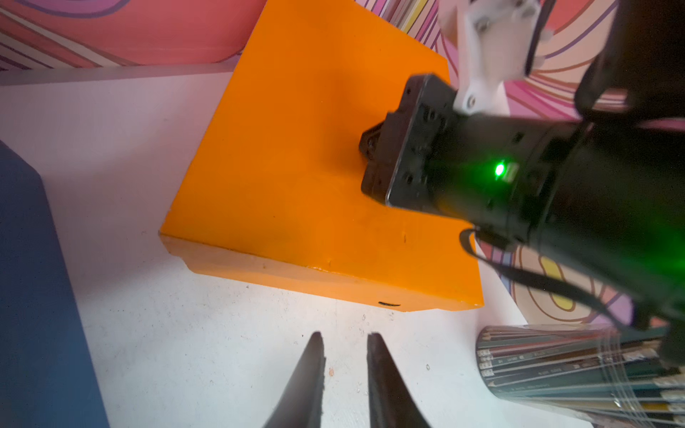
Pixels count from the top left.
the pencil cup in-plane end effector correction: Right 23.1 centimetres / down 14.1 centimetres
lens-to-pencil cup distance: 22.5 centimetres
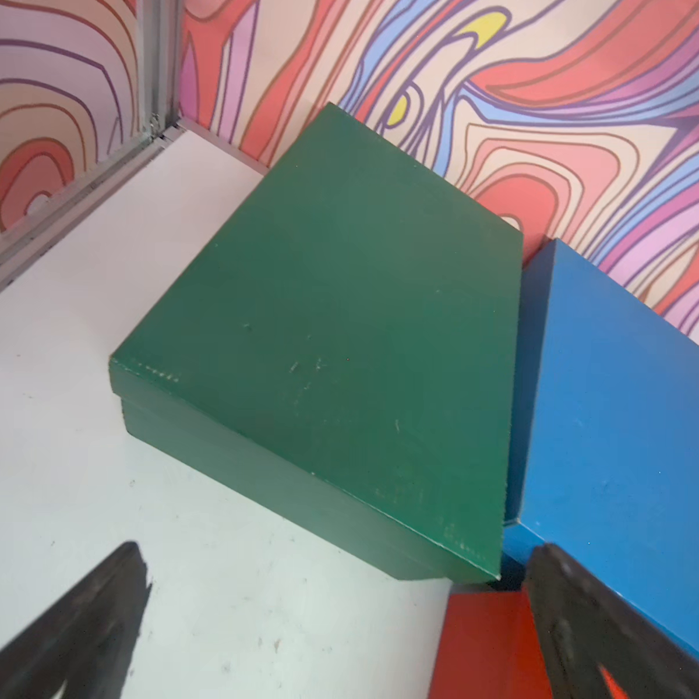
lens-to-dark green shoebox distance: 24.8 centimetres
